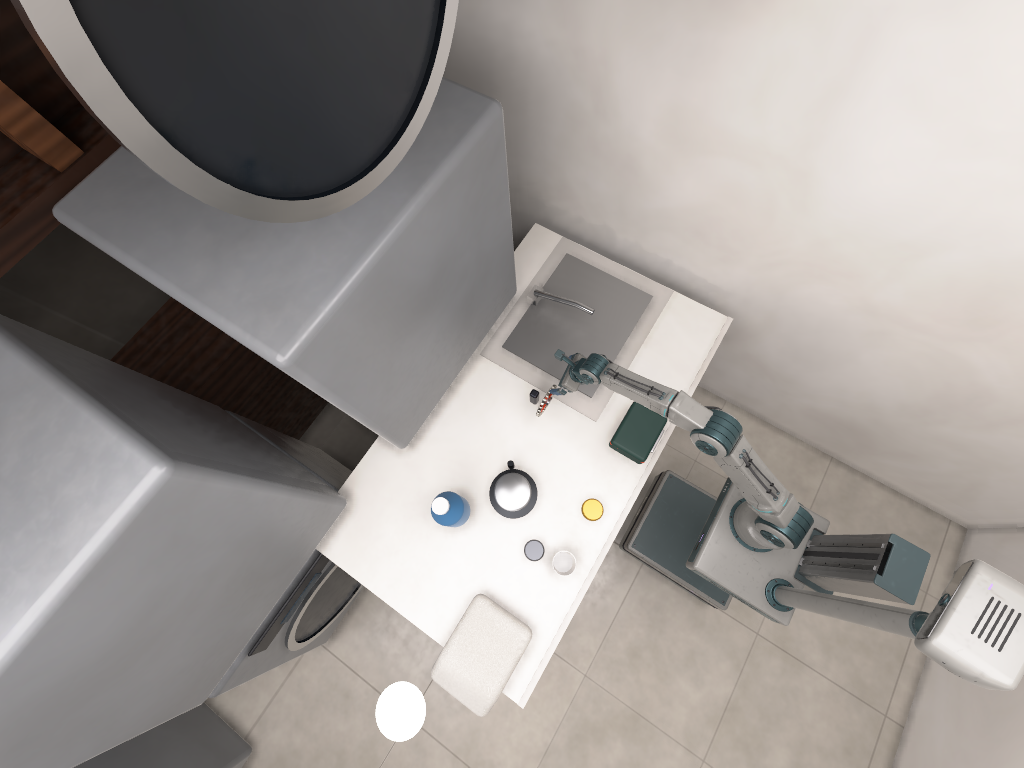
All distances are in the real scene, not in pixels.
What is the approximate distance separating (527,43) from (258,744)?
10.108 feet

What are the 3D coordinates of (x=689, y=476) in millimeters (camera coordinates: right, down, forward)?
(949, 495, 2399)

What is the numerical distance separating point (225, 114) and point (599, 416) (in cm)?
138.0

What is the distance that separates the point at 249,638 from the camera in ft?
4.727

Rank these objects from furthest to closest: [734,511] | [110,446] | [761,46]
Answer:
[734,511] → [761,46] → [110,446]

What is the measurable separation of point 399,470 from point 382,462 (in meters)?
0.072

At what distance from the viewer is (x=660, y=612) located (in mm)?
2194

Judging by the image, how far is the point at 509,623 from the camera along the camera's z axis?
1404 mm

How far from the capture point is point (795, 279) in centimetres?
155.3

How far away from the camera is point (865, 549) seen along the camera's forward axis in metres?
1.133

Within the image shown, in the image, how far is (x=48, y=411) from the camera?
0.849m

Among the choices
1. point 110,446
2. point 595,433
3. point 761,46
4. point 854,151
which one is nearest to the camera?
point 110,446

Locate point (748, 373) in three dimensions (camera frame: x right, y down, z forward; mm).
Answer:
(1151, -51, 2184)

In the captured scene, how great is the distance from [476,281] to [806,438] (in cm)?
203.7

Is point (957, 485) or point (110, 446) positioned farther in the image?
point (957, 485)

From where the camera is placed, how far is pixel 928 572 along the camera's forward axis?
2193 millimetres

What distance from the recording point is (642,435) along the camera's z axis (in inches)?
59.45

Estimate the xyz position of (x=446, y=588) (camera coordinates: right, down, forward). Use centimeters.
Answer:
(-21.8, 68.2, 149.5)

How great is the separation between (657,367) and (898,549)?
34.30 inches

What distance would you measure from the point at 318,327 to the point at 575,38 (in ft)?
3.648

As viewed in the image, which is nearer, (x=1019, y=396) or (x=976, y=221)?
(x=976, y=221)

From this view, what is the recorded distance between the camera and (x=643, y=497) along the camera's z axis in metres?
2.376

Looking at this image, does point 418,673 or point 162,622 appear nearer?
point 162,622
